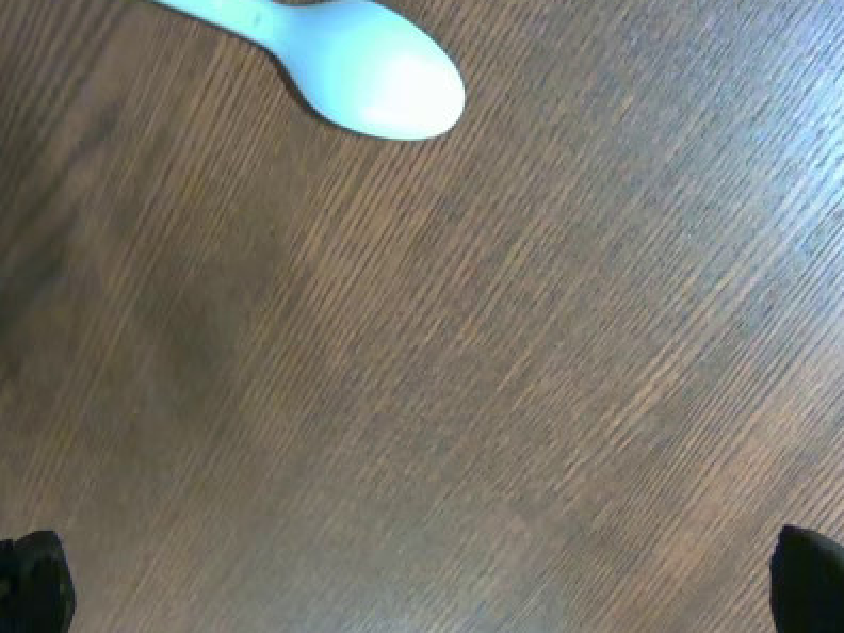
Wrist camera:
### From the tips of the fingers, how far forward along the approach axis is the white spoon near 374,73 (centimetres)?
The white spoon near 374,73 is 12.8 centimetres ahead.

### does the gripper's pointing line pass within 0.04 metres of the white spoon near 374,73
no

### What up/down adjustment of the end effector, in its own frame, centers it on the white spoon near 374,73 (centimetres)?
Move 5.3 centimetres up.

